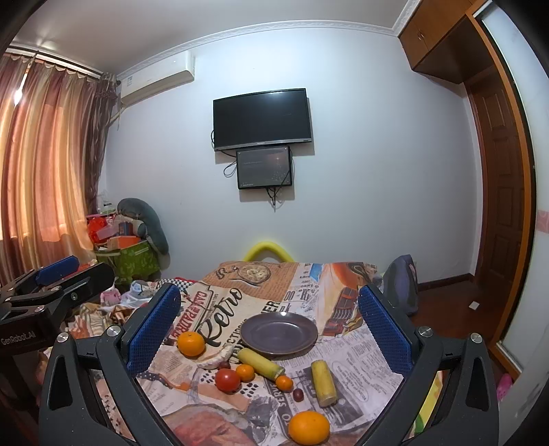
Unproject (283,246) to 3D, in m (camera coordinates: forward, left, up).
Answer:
(1.615, -0.116, -0.148)

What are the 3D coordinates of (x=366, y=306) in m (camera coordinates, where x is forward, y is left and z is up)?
(0.106, -0.056, -0.045)

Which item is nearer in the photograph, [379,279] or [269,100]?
[379,279]

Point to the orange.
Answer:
[308,427]

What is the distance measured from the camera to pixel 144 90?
1.451 metres

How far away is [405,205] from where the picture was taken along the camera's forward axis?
1432 millimetres

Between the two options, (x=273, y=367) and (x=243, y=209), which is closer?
(x=273, y=367)

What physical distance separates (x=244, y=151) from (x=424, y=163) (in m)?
1.473

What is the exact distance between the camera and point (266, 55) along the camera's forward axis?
136.0 centimetres

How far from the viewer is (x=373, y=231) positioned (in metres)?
1.502

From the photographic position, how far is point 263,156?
144.7 cm

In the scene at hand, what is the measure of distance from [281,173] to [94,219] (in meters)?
1.678

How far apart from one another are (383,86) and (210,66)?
1505 millimetres

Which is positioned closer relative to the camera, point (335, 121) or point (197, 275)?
point (335, 121)

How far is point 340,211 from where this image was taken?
59.59 inches

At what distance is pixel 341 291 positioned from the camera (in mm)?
652

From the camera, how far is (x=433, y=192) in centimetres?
137.3

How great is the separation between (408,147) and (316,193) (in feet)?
2.910
